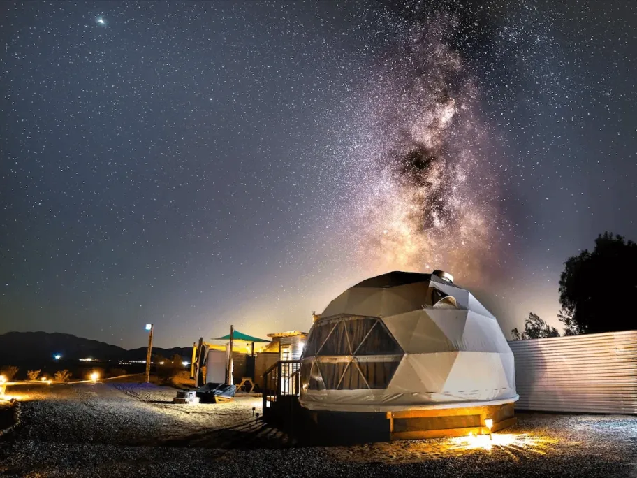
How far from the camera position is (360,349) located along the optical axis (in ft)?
35.0

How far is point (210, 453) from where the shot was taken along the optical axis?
7786 millimetres

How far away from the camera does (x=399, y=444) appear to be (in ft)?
28.7

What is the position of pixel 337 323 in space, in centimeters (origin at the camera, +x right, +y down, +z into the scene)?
(49, 222, 1158)

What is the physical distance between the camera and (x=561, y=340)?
1428cm

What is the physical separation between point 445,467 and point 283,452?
9.40ft

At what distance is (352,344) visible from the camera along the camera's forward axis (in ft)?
35.7

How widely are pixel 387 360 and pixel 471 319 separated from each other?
2.77m

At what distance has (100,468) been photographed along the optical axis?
6.59 meters

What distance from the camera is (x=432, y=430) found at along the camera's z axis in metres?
9.46

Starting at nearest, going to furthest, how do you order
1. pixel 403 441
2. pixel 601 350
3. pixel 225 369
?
pixel 403 441
pixel 601 350
pixel 225 369

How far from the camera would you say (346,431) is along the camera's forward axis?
33.1ft

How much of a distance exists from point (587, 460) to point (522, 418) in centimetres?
681

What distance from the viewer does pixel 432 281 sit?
11.5 meters

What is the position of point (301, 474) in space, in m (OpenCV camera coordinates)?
(-0.24, 3.35, 6.29)

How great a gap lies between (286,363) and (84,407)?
5987 millimetres

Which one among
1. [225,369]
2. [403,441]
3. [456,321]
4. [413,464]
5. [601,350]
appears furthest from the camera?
[225,369]

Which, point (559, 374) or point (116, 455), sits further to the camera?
point (559, 374)

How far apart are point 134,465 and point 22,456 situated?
201 cm

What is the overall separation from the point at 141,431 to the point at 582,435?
31.5 ft

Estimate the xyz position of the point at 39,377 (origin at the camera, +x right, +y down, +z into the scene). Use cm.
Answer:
(-1895, 947, 3047)

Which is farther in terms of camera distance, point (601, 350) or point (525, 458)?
point (601, 350)

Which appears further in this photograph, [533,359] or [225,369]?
[225,369]
